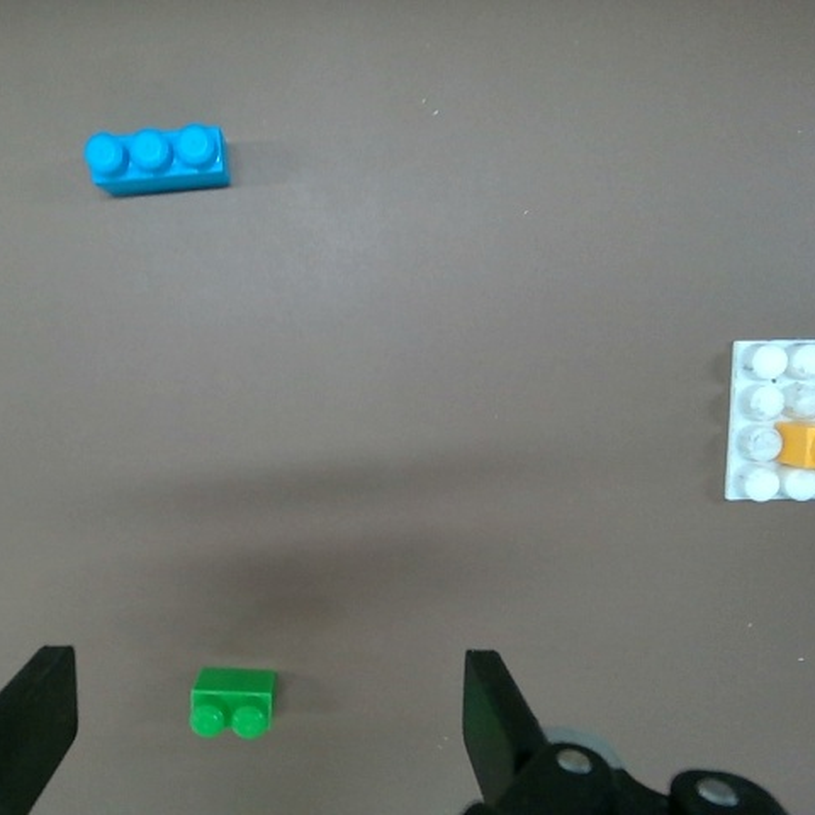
Work out how far left or right the green brick located at 233,702 is from the claw.
About 2.1 inches to the left, I think.

Would moving the gripper 9 inches in its pointing direction leave it still before the green brick located at 233,702? True or false?
true

How much should the hand move up or down, in its own frame, to line up with the green brick located at 233,702?
Estimate: 7.5 inches down.

